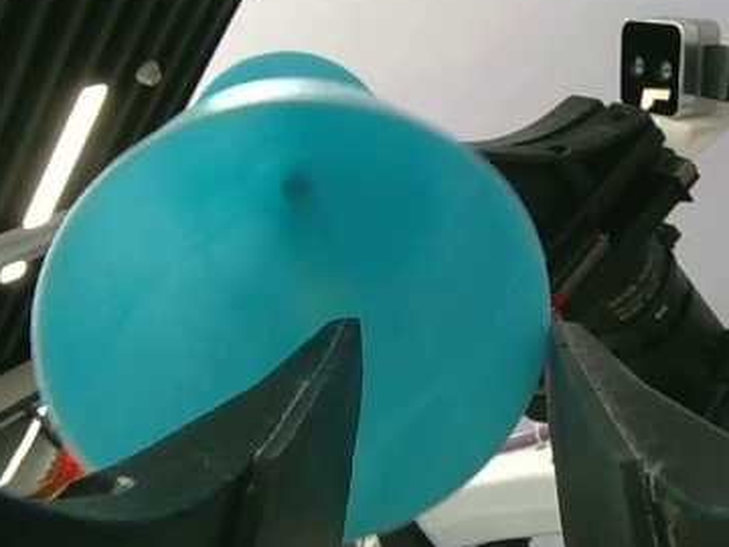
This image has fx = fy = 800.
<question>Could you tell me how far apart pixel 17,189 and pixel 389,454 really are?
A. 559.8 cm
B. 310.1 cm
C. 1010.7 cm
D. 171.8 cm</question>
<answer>B.</answer>
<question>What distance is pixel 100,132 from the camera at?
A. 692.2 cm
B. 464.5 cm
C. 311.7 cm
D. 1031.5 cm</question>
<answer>C.</answer>
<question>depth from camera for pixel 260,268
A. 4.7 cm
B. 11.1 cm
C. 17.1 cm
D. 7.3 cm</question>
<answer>C.</answer>
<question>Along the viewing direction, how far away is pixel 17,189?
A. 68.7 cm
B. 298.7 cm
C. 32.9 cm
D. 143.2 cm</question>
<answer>B.</answer>
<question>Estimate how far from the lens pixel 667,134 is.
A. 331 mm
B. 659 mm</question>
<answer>A.</answer>
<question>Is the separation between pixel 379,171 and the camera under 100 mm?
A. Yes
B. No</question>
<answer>B.</answer>
